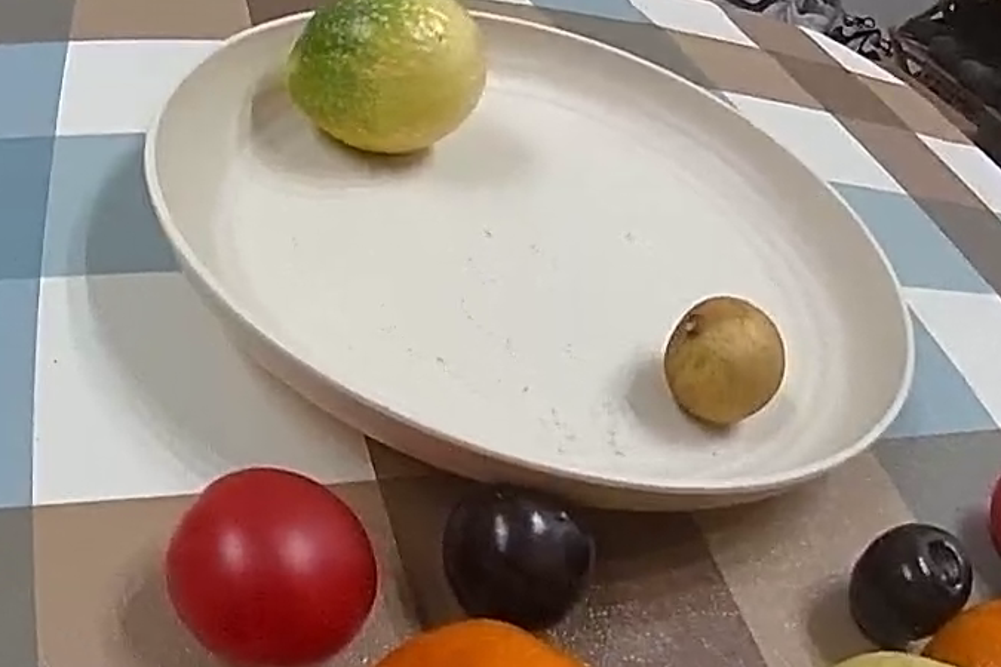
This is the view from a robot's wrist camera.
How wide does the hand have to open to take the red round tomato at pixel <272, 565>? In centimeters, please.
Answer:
That'd be about 3.0 cm.
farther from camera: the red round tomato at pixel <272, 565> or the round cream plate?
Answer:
The round cream plate sits farther back.
